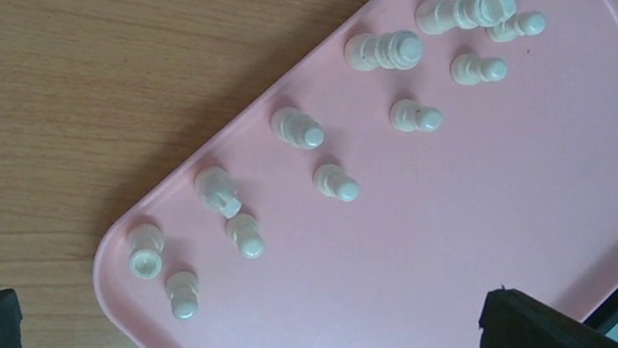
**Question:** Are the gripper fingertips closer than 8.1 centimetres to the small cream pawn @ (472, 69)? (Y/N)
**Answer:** N

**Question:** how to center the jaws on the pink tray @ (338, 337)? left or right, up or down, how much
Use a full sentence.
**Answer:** The end effector points straight at the pink tray @ (338, 337) after shifting 4.7 centimetres right and 13.4 centimetres down.

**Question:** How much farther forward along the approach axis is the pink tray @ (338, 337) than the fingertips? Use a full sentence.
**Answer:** The approach depth from the fingertips to the pink tray @ (338, 337) is about 12.4 centimetres.

